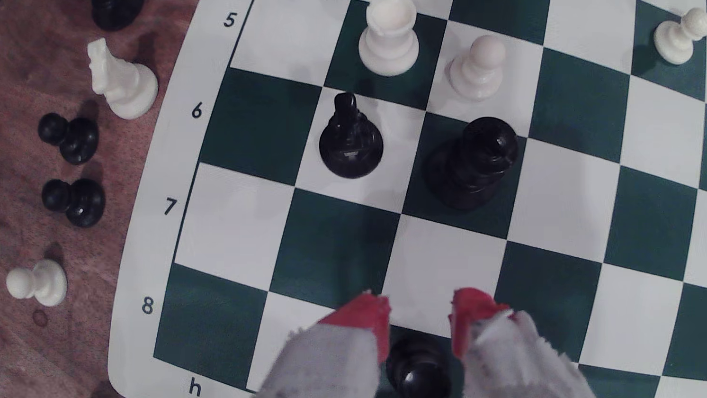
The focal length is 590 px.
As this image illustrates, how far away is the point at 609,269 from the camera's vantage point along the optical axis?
19.6cm

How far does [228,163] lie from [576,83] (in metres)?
0.13

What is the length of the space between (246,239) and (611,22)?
0.16m

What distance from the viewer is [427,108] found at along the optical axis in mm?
205

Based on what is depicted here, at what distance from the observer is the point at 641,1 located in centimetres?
20.8

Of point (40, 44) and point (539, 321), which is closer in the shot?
point (539, 321)

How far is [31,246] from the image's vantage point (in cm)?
20.6

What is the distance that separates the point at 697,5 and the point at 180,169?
228 millimetres

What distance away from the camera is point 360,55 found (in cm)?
20.8

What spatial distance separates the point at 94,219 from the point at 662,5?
24.8 cm

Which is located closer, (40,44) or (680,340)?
(680,340)

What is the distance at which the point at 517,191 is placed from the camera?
0.20 metres

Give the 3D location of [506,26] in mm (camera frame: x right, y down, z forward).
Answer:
(57, -65, 208)

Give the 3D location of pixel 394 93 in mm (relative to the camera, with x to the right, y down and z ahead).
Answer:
(14, -38, 206)

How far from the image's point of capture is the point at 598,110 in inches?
7.97

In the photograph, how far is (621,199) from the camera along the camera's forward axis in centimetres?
19.8

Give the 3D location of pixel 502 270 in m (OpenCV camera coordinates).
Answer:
(0.051, 0.025, 0.198)

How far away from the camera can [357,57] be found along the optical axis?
0.21 meters

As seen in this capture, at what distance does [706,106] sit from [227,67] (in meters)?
0.19

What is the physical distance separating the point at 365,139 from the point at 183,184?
6.9 centimetres
